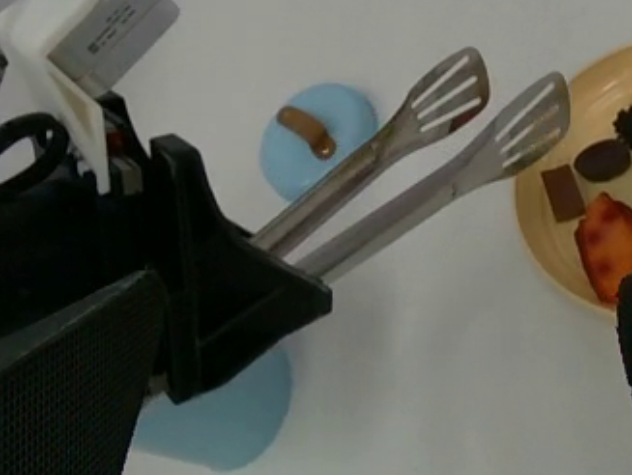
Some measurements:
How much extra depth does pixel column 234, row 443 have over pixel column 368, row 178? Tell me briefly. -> Approximately 20.7 centimeters.
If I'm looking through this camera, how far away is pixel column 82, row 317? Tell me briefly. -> Close to 12.2 centimeters.
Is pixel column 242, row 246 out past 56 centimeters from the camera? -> no
